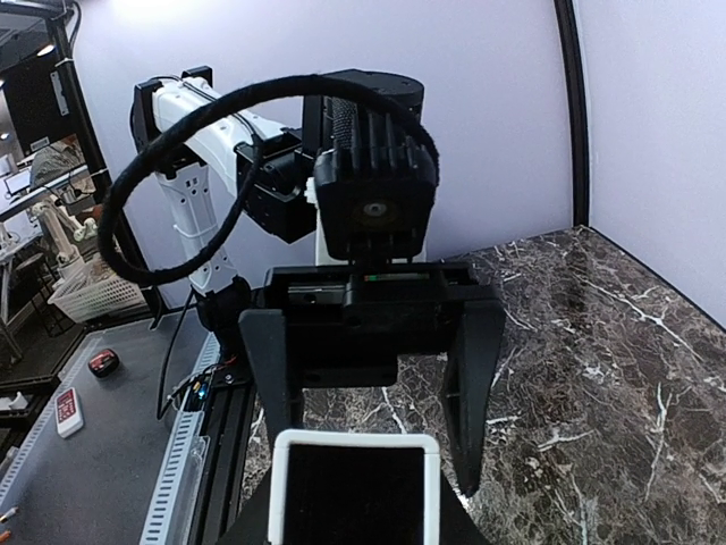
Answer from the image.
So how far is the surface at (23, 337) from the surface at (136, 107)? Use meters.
3.499 m

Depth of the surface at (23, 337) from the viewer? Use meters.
2.528 m

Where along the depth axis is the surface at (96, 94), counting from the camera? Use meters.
0.613 m

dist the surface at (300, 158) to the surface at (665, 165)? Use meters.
0.620 m

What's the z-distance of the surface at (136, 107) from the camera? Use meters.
0.361 m

